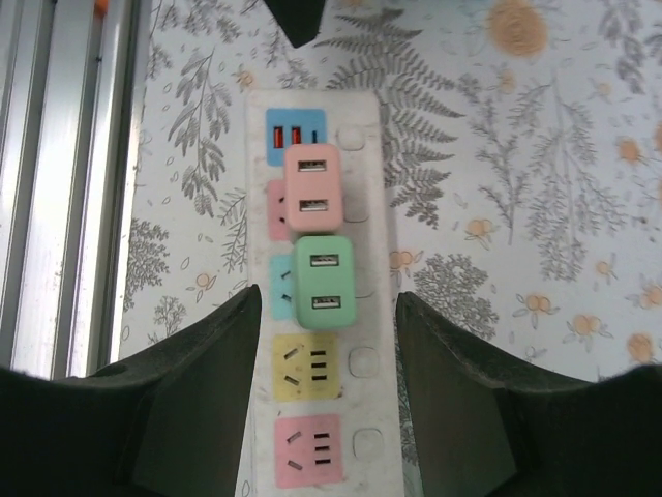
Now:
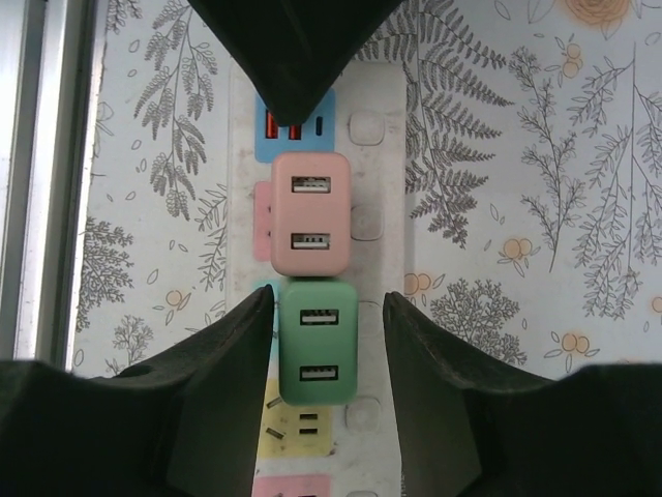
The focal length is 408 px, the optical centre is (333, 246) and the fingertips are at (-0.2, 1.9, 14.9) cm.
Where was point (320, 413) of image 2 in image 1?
[328, 362]
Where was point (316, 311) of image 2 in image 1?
[322, 256]
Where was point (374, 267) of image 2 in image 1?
[365, 242]
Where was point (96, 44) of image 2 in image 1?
[136, 90]
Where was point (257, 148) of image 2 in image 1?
[268, 155]
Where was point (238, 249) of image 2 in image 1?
[256, 231]
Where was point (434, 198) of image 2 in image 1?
[409, 190]
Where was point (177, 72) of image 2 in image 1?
[200, 105]
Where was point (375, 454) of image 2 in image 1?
[376, 395]
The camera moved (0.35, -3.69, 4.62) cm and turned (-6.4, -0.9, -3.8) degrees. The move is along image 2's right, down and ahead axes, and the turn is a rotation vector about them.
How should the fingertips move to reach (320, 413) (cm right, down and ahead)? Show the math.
Match in image 1: (328, 362)
Lens distortion: small
Corrected for the turn = (328, 362) rotated by (6.4, 0.9, 3.8) degrees = (328, 314)
Parallax in y = 314 − 413 = -99 px
Pixels from centre = 314 − 246 = 68 px
Depth = (focal length × move down − pixels from centre × move ahead) ÷ parallax = (408 × (-3.69) − 68 × 4.62) ÷ (-99) = (-1505.52 − 314.16) ÷ (-99) = -1819.68 ÷ (-99) = 18.4 cm
Right of the camera = (x − centre x) × depth ÷ focal length = (320 − 333) × 18.4 ÷ 408 = -0.6 cm
Down from the camera = (y − centre y) × depth ÷ focal length = (413 − 246) × 18.4 ÷ 408 = 7.5 cm
Offset = (right, down, depth) − fingertips = (-0.6, 7.5, 18.4) − (-0.2, 1.9, 14.9) = (-0.4, 5.6, 3.5) cm
If I closed now, would that point be between the fingertips? no
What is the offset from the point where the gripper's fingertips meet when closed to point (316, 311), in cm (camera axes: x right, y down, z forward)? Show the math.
Match in image 1: (322, 256)
Lens distortion: small
Corrected for the turn = (322, 256) rotated by (6.4, 0.9, 3.8) degrees = (329, 210)
Parallax in y = 210 − 311 = -101 px
Pixels from centre = 210 − 246 = -36 px
Depth = (focal length × move down − pixels from centre × move ahead) ÷ parallax = (408 × (-3.69) − (-36) × 4.62) ÷ (-101) = (-1505.52 − (-166.32)) ÷ (-101) = -1339.2 ÷ (-101) = 13.3 cm
Right of the camera = (x − centre x) × depth ÷ focal length = (316 − 333) × 13.3 ÷ 408 = -0.6 cm
Down from the camera = (y − centre y) × depth ÷ focal length = (311 − 246) × 13.3 ÷ 408 = 2.1 cm
Offset = (right, down, depth) − fingertips = (-0.6, 2.1, 13.3) − (-0.2, 1.9, 14.9) = (-0.4, 0.2, -1.6) cm
If I closed now, would that point be between the fingertips? maybe
